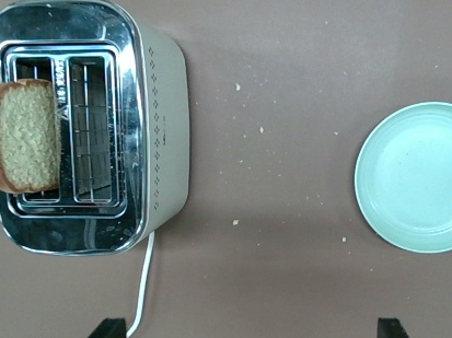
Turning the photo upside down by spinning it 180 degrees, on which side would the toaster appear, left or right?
right

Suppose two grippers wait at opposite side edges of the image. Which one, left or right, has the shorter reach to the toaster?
left

